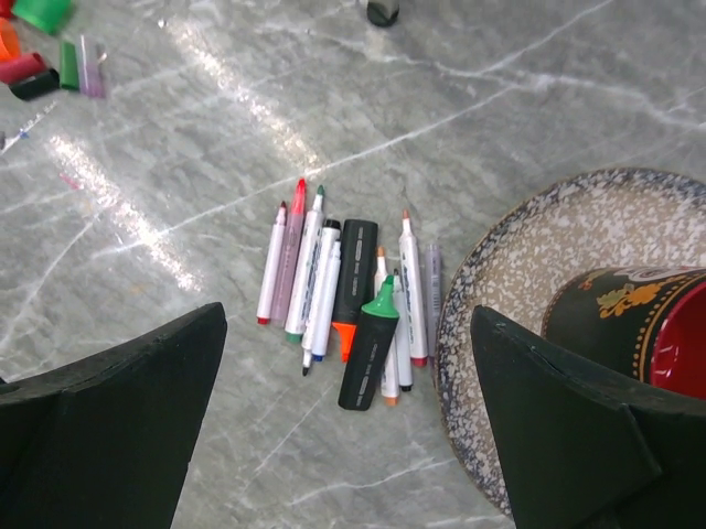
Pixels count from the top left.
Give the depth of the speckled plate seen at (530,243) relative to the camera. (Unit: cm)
31.1
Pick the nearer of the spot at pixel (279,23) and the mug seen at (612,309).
mug seen at (612,309)
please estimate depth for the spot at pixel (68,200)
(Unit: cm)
30.4
